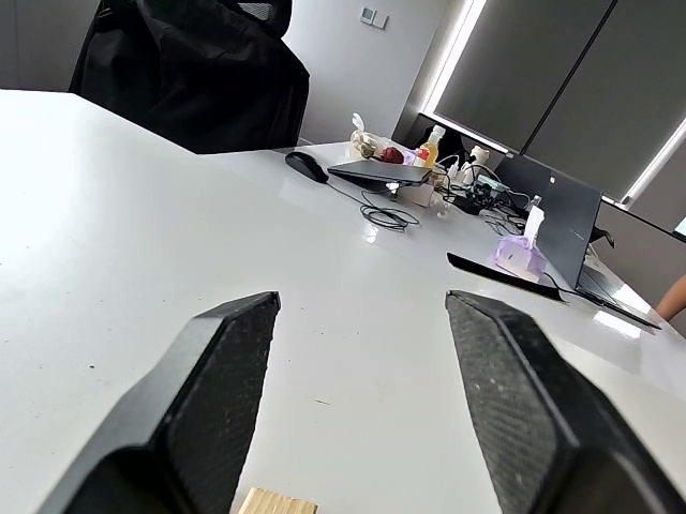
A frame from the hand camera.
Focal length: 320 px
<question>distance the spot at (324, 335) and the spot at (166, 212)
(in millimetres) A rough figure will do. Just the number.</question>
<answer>236</answer>
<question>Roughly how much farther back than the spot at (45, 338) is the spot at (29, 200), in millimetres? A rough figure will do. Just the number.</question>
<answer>95</answer>
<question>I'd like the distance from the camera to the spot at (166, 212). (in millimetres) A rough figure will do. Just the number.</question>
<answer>371</answer>
